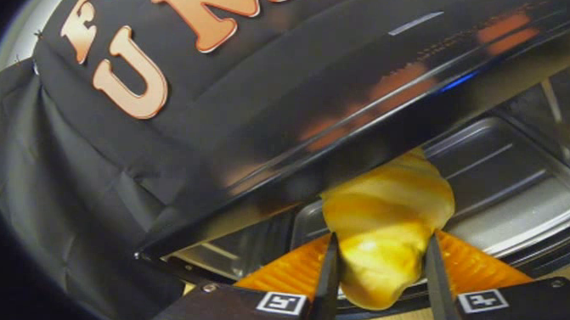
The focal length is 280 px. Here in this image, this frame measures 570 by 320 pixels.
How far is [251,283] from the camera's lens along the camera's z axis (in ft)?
0.328

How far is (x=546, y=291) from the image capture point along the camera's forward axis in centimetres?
4.6

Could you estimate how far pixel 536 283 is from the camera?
0.168 ft

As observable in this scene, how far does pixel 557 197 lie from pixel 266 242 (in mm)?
265

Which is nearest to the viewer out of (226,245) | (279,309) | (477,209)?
(279,309)

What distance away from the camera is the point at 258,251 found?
0.267m

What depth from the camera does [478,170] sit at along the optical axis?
17.6 centimetres

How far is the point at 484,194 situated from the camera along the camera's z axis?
0.526 ft

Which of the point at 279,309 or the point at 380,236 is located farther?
the point at 380,236

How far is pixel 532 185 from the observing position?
13.2 centimetres

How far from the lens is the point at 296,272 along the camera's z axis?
10.7 centimetres

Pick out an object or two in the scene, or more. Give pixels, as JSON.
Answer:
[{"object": "open toaster oven", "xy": [427, 71]}, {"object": "shiny tray", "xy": [512, 182]}]

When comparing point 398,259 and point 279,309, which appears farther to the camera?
point 398,259

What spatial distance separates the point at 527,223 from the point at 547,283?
4.21 inches

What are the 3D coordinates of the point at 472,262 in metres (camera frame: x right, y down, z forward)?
(0.069, 0.049, 0.084)

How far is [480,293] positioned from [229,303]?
78 mm

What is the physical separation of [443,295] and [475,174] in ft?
0.489

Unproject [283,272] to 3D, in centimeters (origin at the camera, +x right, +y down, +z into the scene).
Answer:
(-0.4, 5.2, 10.6)
